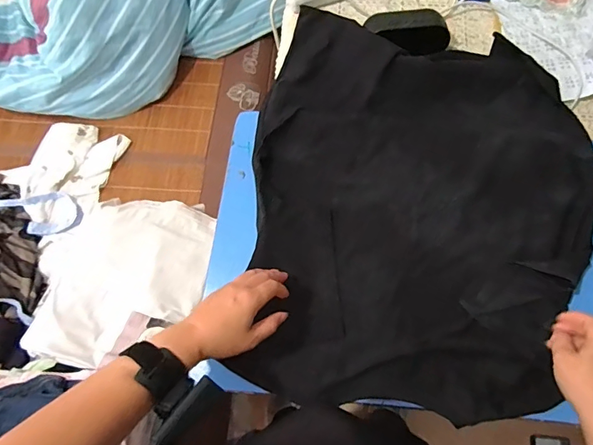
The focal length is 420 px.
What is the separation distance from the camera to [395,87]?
2.035 feet

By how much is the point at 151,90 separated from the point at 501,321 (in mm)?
935

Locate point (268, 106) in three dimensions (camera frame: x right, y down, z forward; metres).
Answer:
(-0.038, -0.175, 0.650)

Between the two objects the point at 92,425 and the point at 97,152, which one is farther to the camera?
the point at 97,152

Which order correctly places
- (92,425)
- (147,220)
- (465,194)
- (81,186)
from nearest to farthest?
1. (92,425)
2. (465,194)
3. (147,220)
4. (81,186)

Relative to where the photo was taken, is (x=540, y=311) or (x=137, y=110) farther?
(x=137, y=110)

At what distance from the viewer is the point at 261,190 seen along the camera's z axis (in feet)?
1.975

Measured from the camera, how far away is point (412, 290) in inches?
21.55

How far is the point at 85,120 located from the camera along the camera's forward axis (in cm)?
111.3

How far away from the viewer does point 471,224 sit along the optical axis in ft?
1.848

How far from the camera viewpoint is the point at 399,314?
0.541 m

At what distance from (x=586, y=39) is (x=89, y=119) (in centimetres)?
107.4

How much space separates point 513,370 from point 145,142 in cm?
93.9

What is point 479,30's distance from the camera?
68.5 cm

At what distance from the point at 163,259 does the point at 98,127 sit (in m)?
0.514

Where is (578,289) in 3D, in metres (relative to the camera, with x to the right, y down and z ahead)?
(0.384, 0.092, 0.526)

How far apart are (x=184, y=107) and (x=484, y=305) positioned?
86.8 centimetres

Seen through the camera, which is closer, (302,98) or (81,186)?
(302,98)

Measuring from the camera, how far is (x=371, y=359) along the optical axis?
0.525 meters

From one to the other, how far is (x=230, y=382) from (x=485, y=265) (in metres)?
0.367

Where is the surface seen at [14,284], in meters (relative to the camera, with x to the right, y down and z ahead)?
(-0.605, 0.137, 1.005)

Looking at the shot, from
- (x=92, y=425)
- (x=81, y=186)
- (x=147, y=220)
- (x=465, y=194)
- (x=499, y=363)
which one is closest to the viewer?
(x=92, y=425)

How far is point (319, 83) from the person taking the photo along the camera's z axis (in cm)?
66.4
